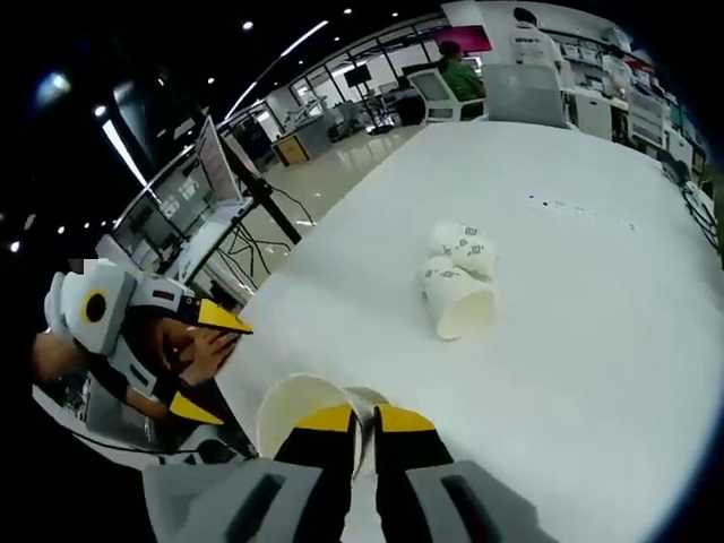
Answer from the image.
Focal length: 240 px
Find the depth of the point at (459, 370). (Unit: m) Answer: 0.244 metres
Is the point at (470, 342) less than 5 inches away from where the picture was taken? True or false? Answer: false
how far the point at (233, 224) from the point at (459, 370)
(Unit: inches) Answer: 20.9 inches
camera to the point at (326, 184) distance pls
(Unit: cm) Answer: 287.7 centimetres
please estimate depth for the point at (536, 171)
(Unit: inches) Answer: 15.5 inches
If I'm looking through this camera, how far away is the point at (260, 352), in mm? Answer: 395 millimetres
